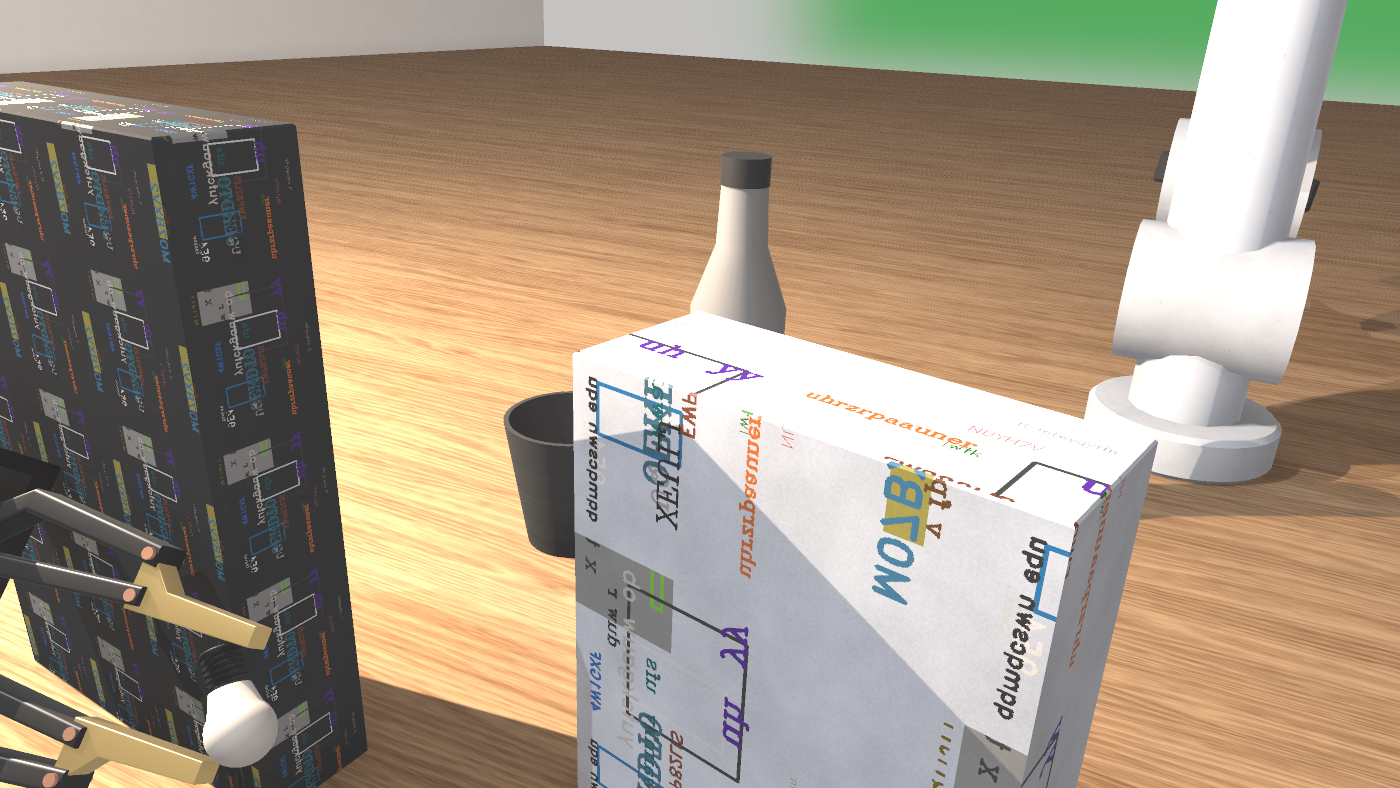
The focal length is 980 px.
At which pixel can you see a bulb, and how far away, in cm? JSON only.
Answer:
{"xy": [234, 710], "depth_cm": 32.1}

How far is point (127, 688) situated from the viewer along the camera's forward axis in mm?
435

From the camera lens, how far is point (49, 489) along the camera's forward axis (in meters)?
0.397

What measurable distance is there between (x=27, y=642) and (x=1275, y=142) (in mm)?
817

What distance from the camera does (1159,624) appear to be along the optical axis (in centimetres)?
55.3

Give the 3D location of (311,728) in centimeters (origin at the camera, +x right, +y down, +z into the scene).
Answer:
(-16.1, 13.9, 40.7)

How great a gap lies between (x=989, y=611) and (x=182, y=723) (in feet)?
1.124

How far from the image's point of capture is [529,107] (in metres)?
2.745

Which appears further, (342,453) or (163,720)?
(342,453)

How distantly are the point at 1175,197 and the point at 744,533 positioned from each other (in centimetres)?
56.9

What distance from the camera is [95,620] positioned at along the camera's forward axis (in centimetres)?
43.1

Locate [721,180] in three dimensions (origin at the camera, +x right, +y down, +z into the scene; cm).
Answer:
(1.3, -12.6, 58.2)

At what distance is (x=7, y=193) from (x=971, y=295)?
98.6 centimetres

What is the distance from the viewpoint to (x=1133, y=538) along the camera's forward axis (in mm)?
297

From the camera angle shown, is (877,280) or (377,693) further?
(877,280)

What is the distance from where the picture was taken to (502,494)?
2.181 feet

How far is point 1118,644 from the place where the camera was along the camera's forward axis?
1.754 feet

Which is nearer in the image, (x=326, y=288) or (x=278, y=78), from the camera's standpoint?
(x=326, y=288)
